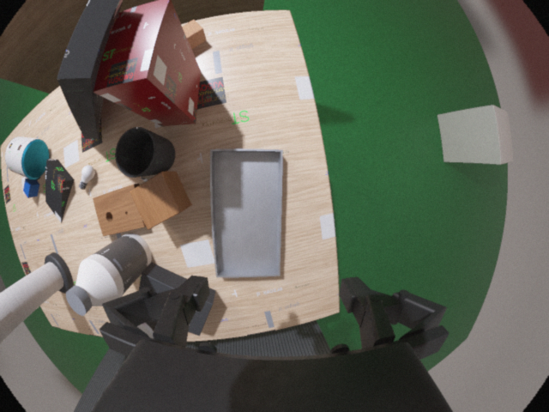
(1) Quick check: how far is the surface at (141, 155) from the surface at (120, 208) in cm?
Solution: 8
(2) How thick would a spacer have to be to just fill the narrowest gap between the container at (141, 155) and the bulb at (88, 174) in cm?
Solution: 9
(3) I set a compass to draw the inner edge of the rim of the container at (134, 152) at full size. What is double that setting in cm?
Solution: 5
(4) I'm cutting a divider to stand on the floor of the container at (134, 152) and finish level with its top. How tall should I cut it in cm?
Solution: 6
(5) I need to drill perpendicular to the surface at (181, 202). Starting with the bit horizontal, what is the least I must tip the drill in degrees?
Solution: 1
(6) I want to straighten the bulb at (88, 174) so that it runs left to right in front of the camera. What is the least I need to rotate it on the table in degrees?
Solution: 50
